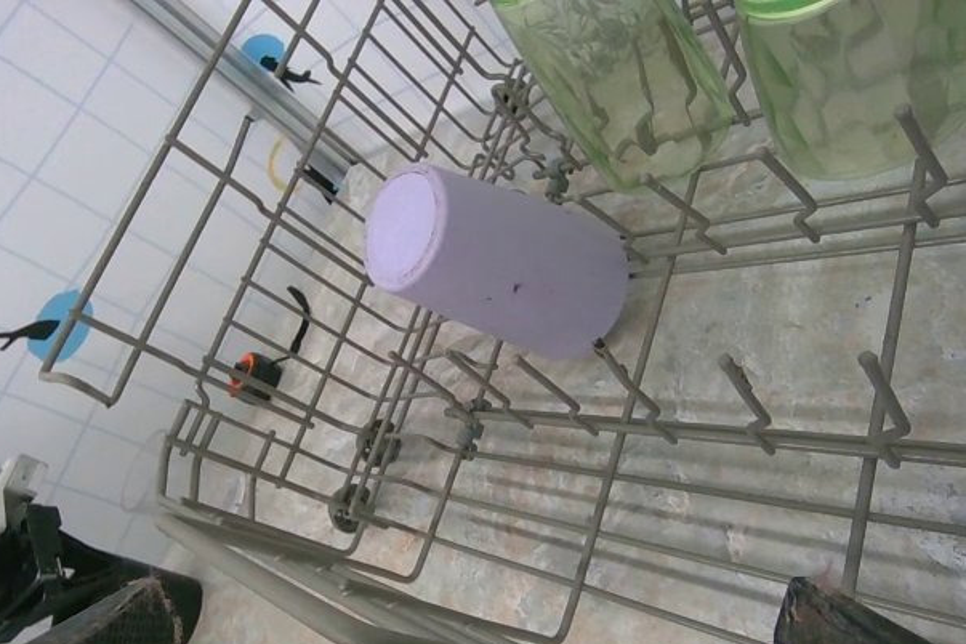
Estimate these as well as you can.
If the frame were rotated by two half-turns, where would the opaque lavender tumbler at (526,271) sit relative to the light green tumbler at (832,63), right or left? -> left
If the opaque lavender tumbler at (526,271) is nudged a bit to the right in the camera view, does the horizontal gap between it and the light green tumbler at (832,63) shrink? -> yes
